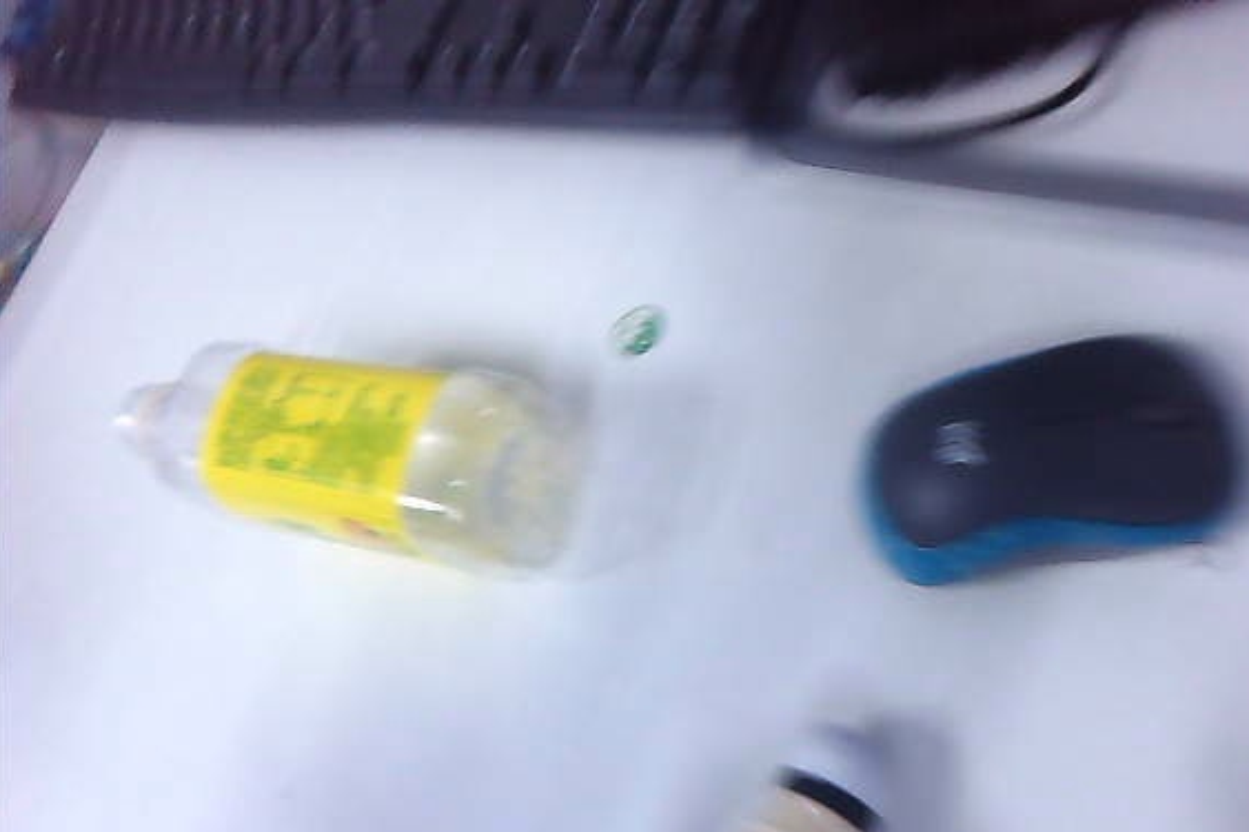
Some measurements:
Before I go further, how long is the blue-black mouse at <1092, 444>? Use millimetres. Taking its longest dimension, the blue-black mouse at <1092, 444> measures about 90 millimetres.
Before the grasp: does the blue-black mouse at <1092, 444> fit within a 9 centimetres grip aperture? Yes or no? Yes.
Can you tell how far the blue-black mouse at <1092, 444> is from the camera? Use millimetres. From the viewpoint of this photo, the blue-black mouse at <1092, 444> is 246 millimetres away.
